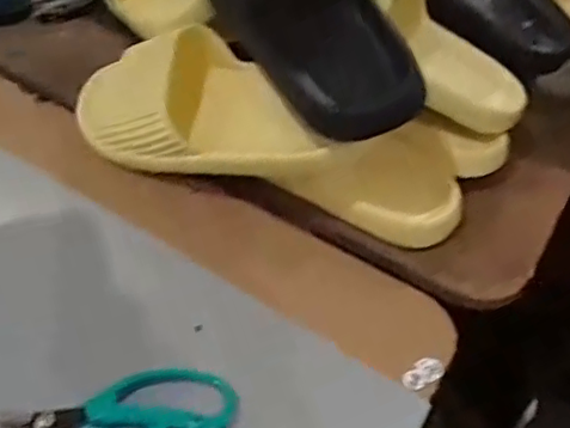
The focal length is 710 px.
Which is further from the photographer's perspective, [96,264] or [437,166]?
[437,166]

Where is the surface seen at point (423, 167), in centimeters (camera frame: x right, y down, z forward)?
(10.6, -3.5, 54.1)

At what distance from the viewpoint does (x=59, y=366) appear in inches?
16.97

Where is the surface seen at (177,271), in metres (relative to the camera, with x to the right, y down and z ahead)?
(-0.074, 0.040, 0.486)

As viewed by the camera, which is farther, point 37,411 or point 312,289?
point 312,289

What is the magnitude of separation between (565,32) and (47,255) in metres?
0.476

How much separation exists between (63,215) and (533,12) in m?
0.442

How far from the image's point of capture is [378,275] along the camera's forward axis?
0.507 m

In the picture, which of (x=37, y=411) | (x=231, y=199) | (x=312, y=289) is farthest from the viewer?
(x=231, y=199)

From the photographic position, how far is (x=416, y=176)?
21.16 inches

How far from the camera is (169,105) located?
519 mm

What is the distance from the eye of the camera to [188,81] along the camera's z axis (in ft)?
1.767

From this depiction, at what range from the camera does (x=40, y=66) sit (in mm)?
654

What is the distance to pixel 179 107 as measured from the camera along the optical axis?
52.9 centimetres

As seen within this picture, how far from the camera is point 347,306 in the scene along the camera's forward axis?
496mm

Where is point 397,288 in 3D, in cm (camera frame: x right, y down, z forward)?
(7.9, 5.3, 49.9)

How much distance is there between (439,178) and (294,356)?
0.186m

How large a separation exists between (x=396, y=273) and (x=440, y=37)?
21.4 centimetres

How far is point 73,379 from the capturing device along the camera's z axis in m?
0.425

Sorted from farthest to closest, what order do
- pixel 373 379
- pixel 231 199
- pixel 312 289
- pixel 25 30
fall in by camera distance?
pixel 25 30 → pixel 231 199 → pixel 312 289 → pixel 373 379

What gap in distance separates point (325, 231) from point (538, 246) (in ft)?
0.545

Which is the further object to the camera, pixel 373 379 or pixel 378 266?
pixel 378 266

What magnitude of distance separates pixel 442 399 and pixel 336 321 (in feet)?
1.496
